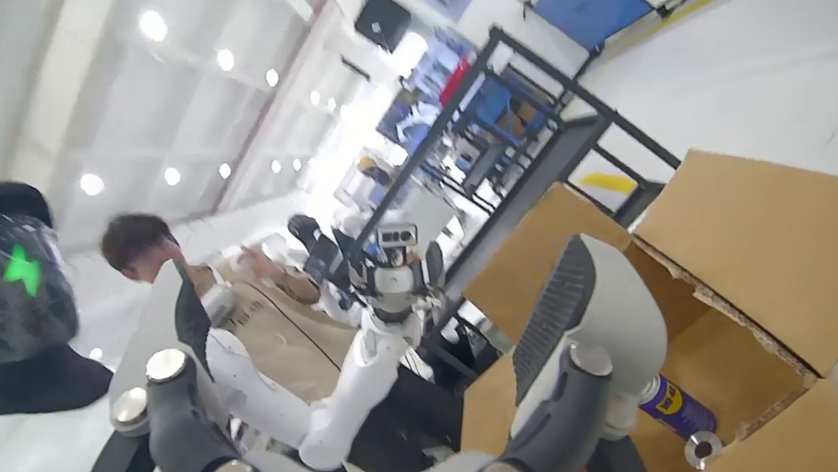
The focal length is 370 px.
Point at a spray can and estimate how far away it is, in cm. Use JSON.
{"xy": [663, 400], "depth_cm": 38.3}
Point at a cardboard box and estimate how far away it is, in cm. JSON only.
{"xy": [761, 265], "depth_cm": 27.5}
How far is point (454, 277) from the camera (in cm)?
114.3
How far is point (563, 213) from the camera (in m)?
0.523
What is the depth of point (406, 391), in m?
1.065
